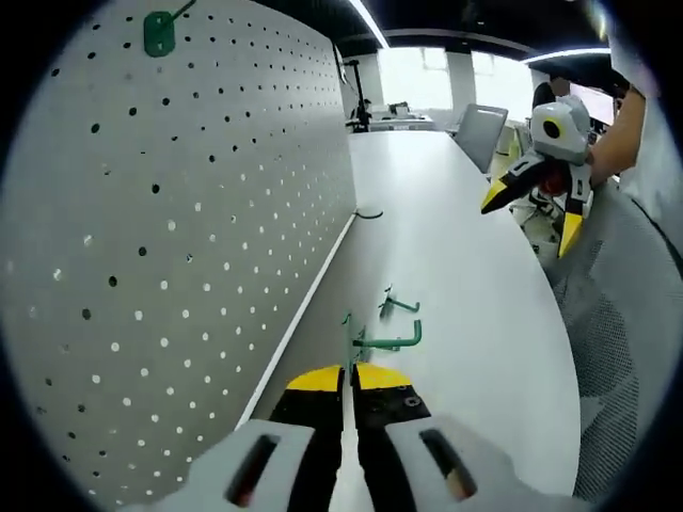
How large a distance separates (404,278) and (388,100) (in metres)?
5.304

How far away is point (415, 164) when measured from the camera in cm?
72.2

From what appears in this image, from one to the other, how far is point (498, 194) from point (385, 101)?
5287 mm

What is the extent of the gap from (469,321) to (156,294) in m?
0.291

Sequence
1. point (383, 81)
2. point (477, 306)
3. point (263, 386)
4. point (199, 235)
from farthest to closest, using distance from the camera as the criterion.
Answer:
point (383, 81), point (477, 306), point (263, 386), point (199, 235)

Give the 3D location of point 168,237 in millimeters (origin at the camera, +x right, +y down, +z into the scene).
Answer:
(-106, -14, 105)

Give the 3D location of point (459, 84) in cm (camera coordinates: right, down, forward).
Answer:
(261.5, -398.8, 343.1)

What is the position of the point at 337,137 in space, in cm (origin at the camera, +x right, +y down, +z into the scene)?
(-1.1, -21.0, 34.3)

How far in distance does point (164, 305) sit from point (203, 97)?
0.466 feet

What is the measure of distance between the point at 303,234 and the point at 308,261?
39mm

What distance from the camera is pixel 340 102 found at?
343mm

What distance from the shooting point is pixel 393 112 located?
121.91 inches

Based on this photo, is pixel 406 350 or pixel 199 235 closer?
pixel 199 235

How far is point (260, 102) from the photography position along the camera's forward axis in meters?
0.160

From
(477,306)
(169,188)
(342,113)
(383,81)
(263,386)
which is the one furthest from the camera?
(383,81)

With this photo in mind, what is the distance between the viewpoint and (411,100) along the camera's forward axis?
396.6 cm

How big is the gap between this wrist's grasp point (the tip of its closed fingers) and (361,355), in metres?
0.107

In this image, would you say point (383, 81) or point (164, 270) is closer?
point (164, 270)

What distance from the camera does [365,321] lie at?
0.255 metres

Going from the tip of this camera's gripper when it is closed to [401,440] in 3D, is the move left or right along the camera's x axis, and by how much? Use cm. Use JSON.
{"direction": "right", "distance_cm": 1.9}

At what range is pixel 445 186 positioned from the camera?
1.775ft

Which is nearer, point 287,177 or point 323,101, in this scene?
point 287,177

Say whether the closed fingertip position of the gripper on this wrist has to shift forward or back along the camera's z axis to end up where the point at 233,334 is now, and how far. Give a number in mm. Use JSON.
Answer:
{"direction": "forward", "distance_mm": 41}

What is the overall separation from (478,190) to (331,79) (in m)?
0.450

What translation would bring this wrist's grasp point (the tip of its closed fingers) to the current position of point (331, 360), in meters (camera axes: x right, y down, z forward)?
(-0.011, 0.054, 0.097)

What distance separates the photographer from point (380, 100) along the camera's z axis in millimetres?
4113

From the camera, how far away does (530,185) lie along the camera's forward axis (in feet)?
0.654
